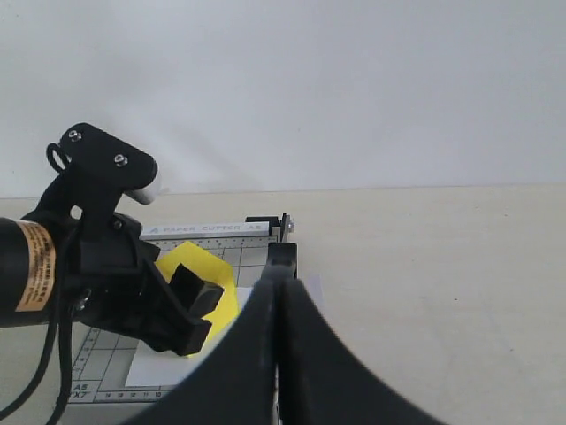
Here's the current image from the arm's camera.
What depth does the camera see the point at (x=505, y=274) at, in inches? about 19.1 in
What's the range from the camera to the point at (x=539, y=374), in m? about 0.382 m
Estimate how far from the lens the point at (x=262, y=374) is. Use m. about 0.074 m
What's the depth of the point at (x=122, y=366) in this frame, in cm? about 37.1 cm
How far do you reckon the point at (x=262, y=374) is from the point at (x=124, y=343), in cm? about 36.0 cm
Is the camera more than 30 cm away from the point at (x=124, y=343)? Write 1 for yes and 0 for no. 1
